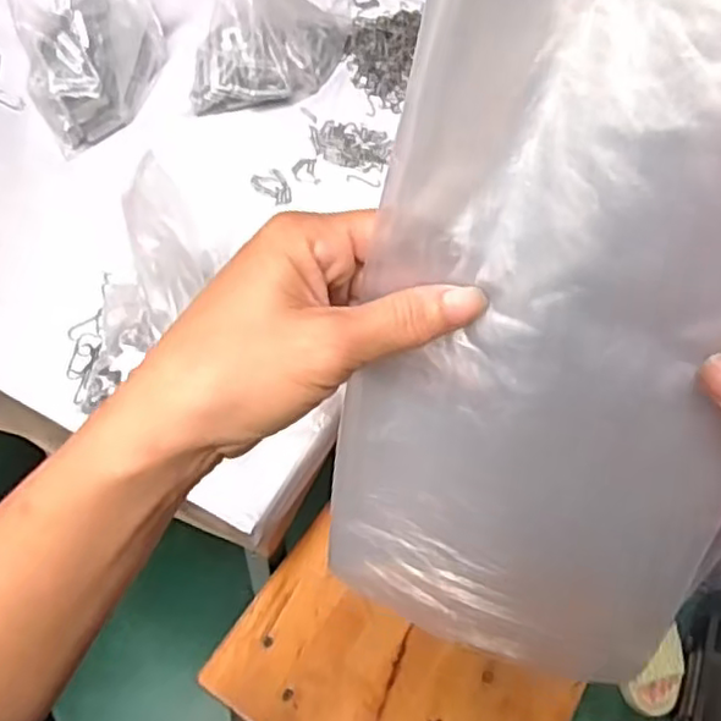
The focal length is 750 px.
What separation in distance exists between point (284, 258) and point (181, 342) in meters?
0.041

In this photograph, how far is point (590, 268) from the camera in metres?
0.234

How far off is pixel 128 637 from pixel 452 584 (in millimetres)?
1115

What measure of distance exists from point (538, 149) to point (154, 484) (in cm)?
15.8

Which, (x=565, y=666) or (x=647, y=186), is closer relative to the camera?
(x=647, y=186)

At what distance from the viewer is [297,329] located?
0.230 meters

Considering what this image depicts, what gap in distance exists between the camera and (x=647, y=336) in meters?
0.240

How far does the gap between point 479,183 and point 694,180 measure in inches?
2.51

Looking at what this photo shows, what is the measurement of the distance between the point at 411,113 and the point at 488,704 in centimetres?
61.5

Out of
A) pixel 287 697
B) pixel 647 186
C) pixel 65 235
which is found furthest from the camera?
pixel 65 235

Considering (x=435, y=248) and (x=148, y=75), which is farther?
(x=148, y=75)

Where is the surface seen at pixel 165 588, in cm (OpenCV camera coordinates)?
(-32.8, 38.6, 132.0)

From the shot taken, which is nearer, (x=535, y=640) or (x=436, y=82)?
(x=436, y=82)

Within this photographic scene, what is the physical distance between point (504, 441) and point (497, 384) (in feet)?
0.079

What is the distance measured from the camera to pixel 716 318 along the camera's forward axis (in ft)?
0.748

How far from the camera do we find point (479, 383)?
0.267 metres

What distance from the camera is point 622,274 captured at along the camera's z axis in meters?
0.232

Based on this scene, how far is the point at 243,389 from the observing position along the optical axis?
0.757 ft

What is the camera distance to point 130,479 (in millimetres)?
233

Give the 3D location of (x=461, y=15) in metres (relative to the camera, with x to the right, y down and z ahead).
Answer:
(0.029, -0.098, 0.208)

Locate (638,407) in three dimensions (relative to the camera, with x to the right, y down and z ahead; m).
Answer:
(0.096, 0.016, 0.253)

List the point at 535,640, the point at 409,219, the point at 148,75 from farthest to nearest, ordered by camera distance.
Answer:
the point at 148,75, the point at 535,640, the point at 409,219

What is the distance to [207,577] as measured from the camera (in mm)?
1339
